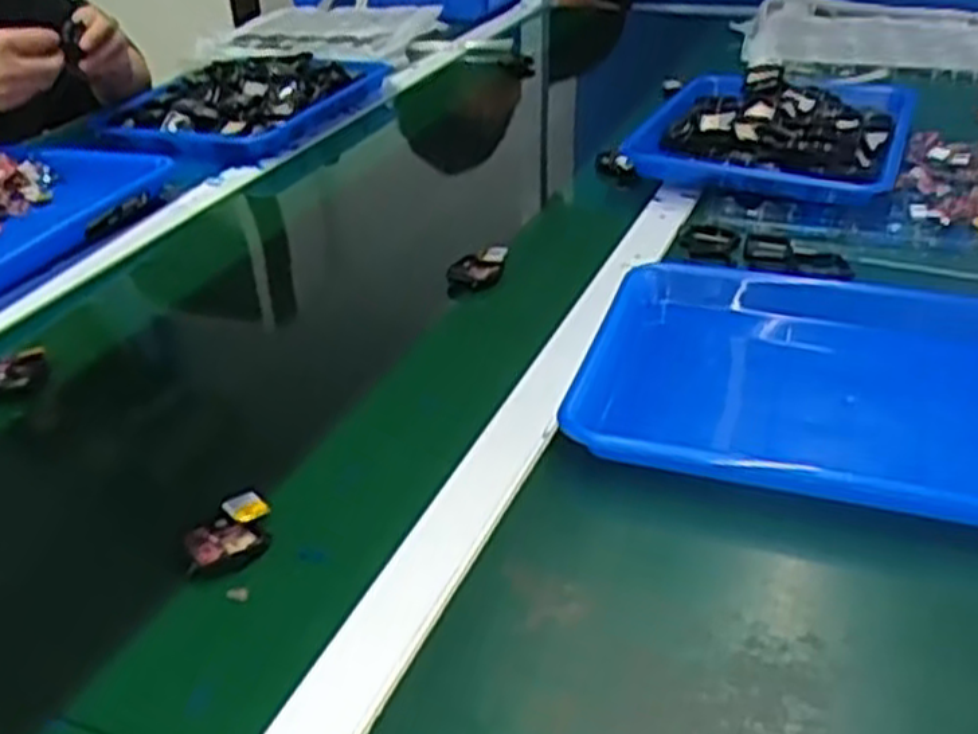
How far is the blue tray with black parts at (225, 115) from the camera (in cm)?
122.6
